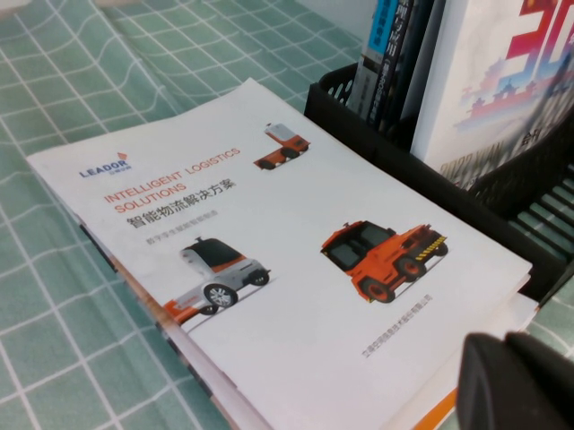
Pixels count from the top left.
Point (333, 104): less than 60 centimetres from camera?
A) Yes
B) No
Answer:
A
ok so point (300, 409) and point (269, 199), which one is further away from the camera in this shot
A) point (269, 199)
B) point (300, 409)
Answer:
A
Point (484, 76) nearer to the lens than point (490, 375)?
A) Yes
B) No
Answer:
B
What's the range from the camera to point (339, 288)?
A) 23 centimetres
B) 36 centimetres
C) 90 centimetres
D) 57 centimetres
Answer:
B
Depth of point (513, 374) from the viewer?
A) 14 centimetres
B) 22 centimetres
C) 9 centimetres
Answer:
C
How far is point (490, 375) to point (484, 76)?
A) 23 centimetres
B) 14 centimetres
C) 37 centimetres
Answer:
C
